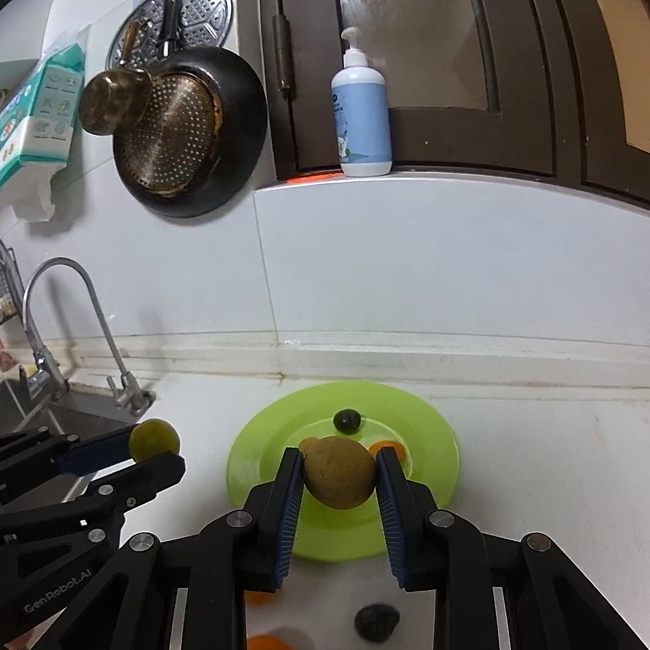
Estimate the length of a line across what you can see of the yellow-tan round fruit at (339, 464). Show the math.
Real span ≈ 2.5 cm
Opposite edges: (339, 436), (339, 509)
Apparent span = 509 - 436 = 73 px
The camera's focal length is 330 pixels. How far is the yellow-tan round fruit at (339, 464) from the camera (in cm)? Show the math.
Depth = focal length × real span / apparent span = 330 × 2.5 / 73 = 11.3 cm
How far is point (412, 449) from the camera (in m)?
0.305
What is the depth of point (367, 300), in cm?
38.0
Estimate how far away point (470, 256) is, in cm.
32.5
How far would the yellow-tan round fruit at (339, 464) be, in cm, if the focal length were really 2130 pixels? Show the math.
Depth = focal length × real span / apparent span = 2130 × 2.5 / 73 = 72.9 cm
